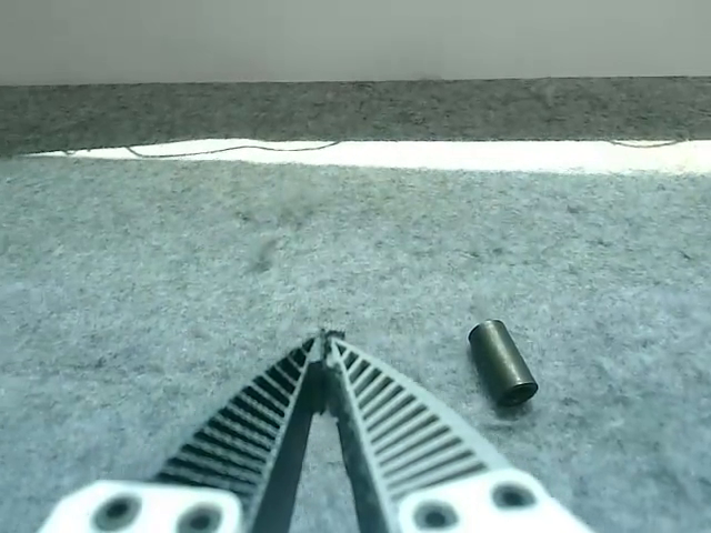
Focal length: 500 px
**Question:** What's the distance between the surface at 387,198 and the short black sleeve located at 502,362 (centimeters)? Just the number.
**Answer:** 14.3

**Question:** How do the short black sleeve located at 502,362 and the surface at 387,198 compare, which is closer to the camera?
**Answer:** short black sleeve located at 502,362

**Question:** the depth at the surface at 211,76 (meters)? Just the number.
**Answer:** 0.450

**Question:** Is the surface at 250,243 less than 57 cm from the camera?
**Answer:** yes

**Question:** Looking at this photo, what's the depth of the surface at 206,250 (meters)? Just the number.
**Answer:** 0.293

